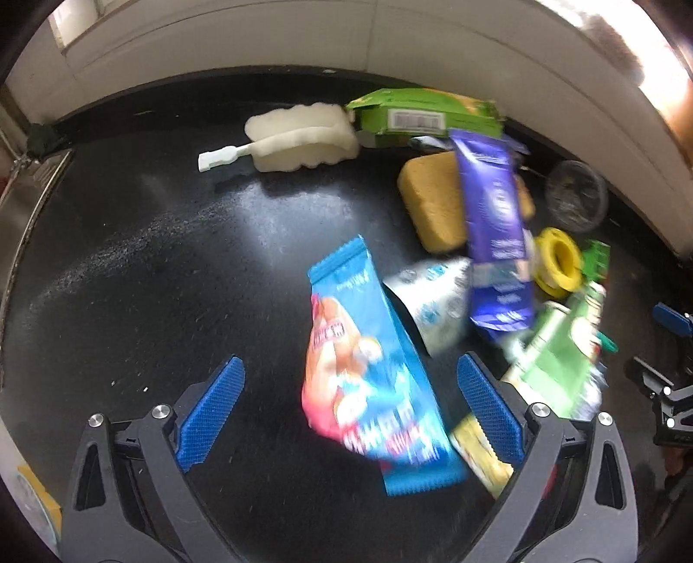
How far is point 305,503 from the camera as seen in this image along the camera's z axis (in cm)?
10.6

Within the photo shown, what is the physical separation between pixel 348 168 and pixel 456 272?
10.4 cm

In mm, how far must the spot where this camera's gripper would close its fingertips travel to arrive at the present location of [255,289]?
61

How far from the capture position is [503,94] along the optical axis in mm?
171

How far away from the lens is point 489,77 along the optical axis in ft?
0.528

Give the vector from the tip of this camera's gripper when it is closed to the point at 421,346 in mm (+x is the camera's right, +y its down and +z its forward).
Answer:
(42, 1, 10)

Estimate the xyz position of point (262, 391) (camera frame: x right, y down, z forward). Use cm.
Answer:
(-4.4, 5.8, 12.6)

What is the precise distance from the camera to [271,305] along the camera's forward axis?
0.465 ft

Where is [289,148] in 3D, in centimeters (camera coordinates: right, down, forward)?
(-3.9, -9.4, 16.7)

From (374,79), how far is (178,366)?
27.1cm

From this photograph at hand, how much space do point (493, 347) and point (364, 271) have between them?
9.9cm

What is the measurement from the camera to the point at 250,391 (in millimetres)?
126

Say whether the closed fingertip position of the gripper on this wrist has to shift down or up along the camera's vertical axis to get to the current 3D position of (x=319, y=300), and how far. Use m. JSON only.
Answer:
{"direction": "up", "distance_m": 0.027}

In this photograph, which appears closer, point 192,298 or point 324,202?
point 192,298

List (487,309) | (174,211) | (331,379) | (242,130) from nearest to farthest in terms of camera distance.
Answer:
(331,379)
(487,309)
(174,211)
(242,130)

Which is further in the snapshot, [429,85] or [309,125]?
[429,85]

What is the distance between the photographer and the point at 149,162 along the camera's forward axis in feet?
0.567

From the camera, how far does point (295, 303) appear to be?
0.143m

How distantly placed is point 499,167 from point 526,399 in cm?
13.0

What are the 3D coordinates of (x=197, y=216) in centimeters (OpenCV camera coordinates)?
(-10.1, -4.5, 15.7)

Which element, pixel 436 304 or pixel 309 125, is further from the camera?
pixel 309 125

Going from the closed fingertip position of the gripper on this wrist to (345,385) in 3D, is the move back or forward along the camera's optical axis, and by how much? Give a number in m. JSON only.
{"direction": "back", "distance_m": 0.036}

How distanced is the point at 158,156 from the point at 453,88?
0.917 feet

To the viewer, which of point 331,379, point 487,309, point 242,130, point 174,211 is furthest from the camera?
point 242,130

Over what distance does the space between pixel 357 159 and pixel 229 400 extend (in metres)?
0.173

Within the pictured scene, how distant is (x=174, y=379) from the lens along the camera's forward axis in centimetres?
12.2

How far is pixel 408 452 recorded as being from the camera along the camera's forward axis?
0.089 m
